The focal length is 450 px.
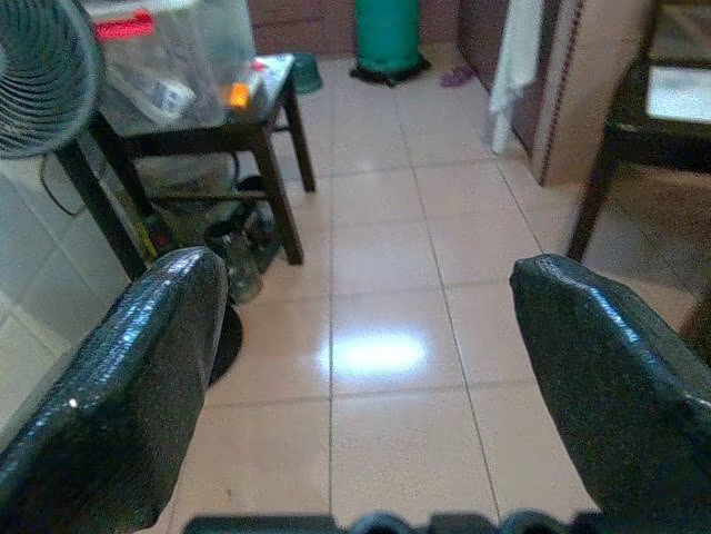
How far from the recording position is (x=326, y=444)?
848mm

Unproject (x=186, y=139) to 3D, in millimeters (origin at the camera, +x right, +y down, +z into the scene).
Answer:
(-356, -254, 942)

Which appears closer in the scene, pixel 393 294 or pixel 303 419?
pixel 303 419

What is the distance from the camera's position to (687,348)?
63 mm

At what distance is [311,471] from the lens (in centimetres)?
81.9

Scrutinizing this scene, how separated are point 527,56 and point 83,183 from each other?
1.121 m

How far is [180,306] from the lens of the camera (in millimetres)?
74

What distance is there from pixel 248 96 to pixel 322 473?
0.784 metres

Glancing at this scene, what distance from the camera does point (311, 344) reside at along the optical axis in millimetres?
1003

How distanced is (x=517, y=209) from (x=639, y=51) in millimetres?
443

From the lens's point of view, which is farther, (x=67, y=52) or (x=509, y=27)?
(x=509, y=27)

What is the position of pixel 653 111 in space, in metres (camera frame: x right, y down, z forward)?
(0.517, -0.260, 0.783)

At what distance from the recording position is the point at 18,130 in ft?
1.921

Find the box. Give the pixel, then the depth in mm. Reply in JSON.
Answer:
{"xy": [183, 67], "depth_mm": 834}

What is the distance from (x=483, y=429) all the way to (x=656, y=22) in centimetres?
88.0

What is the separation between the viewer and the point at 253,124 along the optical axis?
912mm

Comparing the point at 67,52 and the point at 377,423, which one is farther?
the point at 377,423

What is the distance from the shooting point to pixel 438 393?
0.886 m
